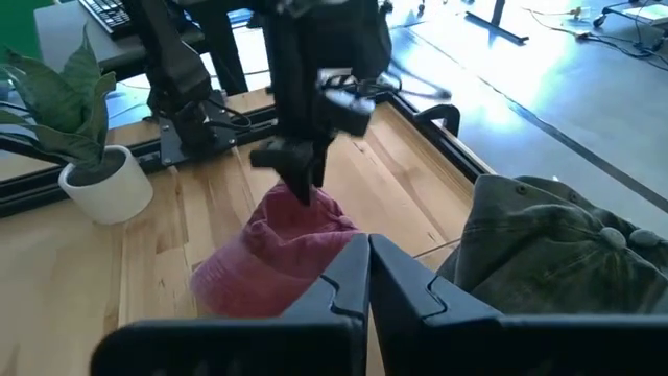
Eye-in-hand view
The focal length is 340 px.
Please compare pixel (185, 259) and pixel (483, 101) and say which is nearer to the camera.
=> pixel (185, 259)
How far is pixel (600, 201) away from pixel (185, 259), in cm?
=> 190.1
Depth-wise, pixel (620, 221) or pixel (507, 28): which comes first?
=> pixel (620, 221)
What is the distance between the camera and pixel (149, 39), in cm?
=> 45.1
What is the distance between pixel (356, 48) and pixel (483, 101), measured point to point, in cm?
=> 230.2
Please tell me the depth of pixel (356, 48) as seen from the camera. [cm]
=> 29.3
